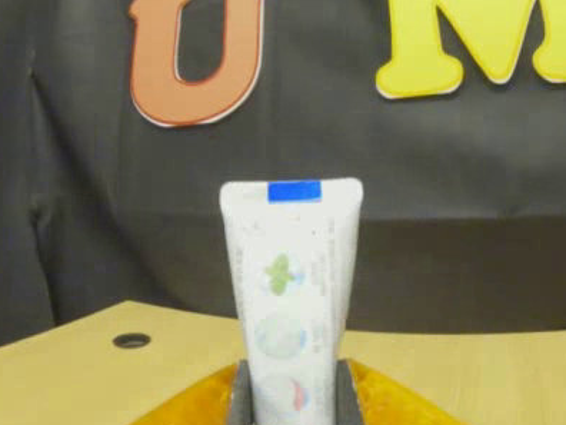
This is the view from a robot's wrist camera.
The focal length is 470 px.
Please report the distance between the lens and the upright toothpaste at [292, 319]. In cm, please.
It's roughly 12.2 cm from the lens.
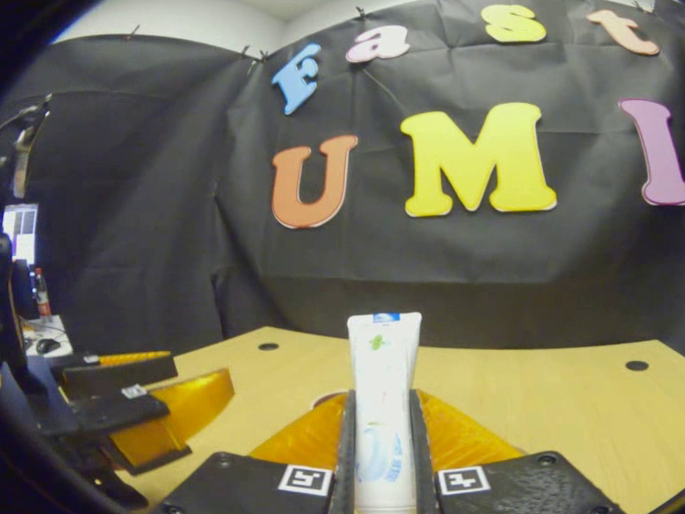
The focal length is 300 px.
Please report the distance between the lens and the worktop at [578, 411]. In cm, please.
It's roughly 26.0 cm from the lens.
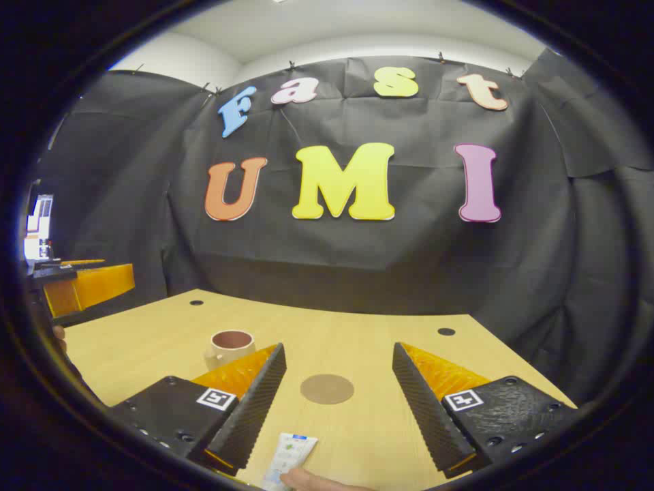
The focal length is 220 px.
Please report the distance between the lens and the round brown coaster at [328, 388]. In cm, please.
It's roughly 32.4 cm from the lens.
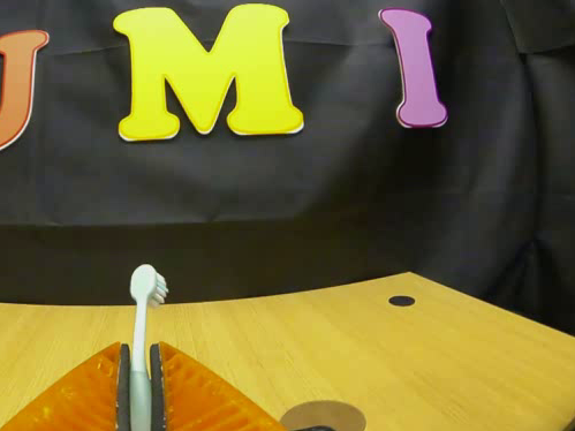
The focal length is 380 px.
Please report the distance between the lens and pixel [77, 250]. In cm, please.
It's roughly 54.7 cm from the lens.
